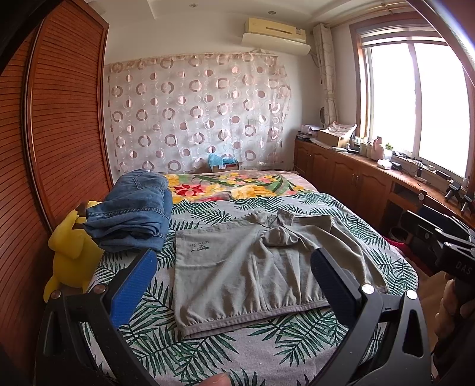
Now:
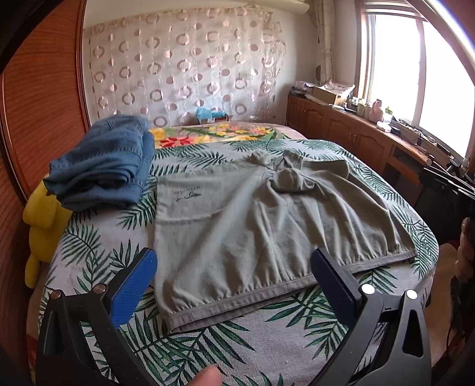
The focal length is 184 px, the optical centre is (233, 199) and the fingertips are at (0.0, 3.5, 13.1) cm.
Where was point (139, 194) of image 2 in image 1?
[162, 244]
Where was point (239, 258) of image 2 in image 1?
[233, 294]
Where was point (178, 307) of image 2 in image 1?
[190, 323]
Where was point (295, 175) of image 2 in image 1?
[282, 233]
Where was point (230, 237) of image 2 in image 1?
[229, 280]
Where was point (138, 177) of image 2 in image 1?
[161, 231]
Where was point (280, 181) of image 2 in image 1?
[270, 238]
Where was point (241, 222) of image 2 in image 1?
[237, 269]
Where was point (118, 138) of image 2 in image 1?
[145, 199]
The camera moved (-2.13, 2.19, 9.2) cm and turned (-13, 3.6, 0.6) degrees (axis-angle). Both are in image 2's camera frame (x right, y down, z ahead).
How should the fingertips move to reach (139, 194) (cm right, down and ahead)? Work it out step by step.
In image 1: (162, 244)
Lens distortion: too large to triangulate
Depth by eye ≈ 25.3 cm
Right of the camera ≈ -14.2 cm
Down from the camera ≈ -0.9 cm
Offset = (right, down, depth) − fingertips = (-14.2, -0.9, 25.3) − (0.0, 3.5, 13.1) = (-14.2, -4.4, 12.2) cm
Between the fingers? no
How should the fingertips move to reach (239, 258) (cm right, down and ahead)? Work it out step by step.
In image 1: (233, 294)
Lens distortion: small
Corrected for the turn = (233, 294) rotated by (13, -3.6, -0.6) degrees = (223, 246)
Parallax in x = 223 − 239 = -16 px
Pixels from centre = 223 − 233 = -10 px
Depth = (focal length × move right − pixels from centre × move ahead) ÷ parallax = (184 × (-2.13) − (-10) × 9.2) ÷ (-16) = (-391.92 − (-92)) ÷ (-16) = -299.92 ÷ (-16) = 18.7 cm
Right of the camera ≈ 0.7 cm
Down from the camera ≈ 6.2 cm
Offset = (right, down, depth) − fingertips = (0.7, 6.2, 18.7) − (0.0, 3.5, 13.1) = (0.7, 2.7, 5.6) cm
Between the fingers? no
